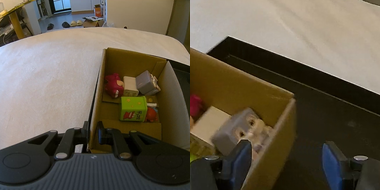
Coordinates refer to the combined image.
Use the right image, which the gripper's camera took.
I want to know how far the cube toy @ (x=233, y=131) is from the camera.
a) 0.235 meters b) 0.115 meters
a)
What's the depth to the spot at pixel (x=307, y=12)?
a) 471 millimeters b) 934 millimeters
a)
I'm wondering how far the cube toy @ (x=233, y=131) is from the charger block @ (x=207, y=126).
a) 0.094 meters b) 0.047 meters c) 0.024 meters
b)
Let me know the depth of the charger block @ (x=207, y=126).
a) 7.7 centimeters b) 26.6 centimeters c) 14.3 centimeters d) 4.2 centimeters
b)
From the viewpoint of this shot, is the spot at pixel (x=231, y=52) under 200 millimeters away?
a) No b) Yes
a)
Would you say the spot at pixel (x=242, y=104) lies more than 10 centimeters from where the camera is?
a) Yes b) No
a)
